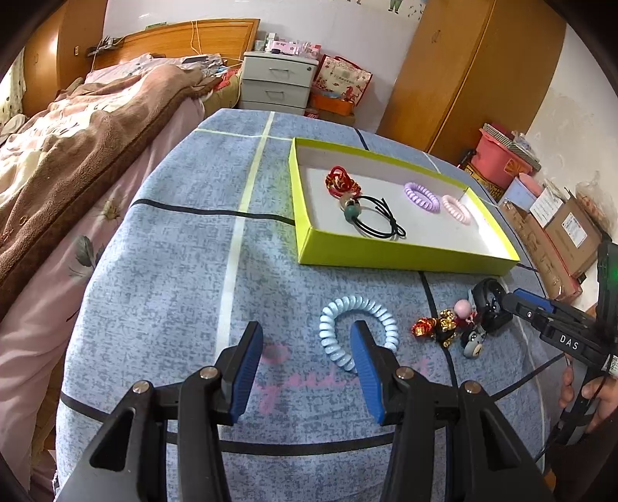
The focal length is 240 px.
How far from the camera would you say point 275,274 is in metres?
0.158

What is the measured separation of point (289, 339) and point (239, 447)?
0.069 metres

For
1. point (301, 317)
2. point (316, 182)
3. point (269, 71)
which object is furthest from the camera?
point (269, 71)

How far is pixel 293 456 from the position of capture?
0.298 feet

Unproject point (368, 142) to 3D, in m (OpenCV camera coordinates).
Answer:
(0.107, -0.210, 0.354)

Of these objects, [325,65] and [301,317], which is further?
[325,65]

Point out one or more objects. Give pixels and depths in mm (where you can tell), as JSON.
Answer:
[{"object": "red knotted cord ornament", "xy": [342, 182]}, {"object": "green bead", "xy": [352, 212], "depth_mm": 200}, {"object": "blue-grey patterned cloth", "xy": [174, 270], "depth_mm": 137}]

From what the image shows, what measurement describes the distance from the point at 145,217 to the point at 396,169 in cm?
28.1

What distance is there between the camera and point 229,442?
0.089 metres

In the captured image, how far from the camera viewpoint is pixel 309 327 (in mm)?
143

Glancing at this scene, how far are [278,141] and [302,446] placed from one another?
1.042 feet

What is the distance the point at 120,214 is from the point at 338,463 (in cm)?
49.1

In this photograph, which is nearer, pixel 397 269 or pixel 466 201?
pixel 397 269

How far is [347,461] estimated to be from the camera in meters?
0.092

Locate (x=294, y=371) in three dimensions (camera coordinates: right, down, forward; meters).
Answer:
(-0.006, 0.058, 0.122)

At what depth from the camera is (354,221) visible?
7.86 inches

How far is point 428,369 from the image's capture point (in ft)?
0.448

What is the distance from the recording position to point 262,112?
1.136 feet
